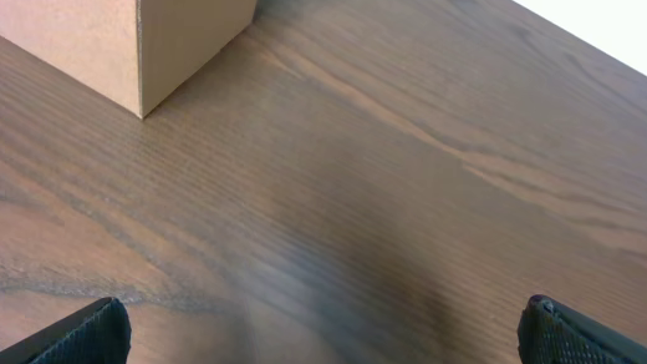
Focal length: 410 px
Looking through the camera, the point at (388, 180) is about 28 cm away.
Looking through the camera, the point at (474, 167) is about 32 cm away.
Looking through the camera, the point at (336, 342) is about 21 cm away.
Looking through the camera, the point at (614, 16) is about 51 cm away.
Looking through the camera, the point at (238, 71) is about 29 cm away.
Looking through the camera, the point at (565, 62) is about 48 cm away.
